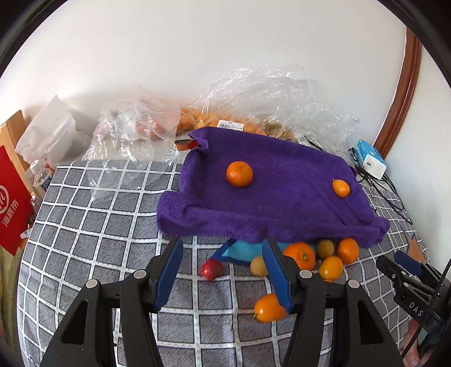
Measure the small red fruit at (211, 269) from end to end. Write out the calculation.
Actual size ≈ 2.1 cm
Edge pixels: (206, 260), (216, 278)
Size in pixels = sqrt((216 - 206)^2 + (278 - 260)^2) = 21 px
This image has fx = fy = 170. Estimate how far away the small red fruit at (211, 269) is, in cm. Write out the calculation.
Distance = focal length * actual size / size in pixels = 170 * 2.1 / 21 = 17.0 cm
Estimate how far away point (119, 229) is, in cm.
19.3
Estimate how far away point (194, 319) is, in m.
0.139
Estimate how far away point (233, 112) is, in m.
0.367
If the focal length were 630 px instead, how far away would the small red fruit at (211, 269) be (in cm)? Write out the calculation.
Distance = focal length * actual size / size in pixels = 630 * 2.1 / 21 = 63.0 cm
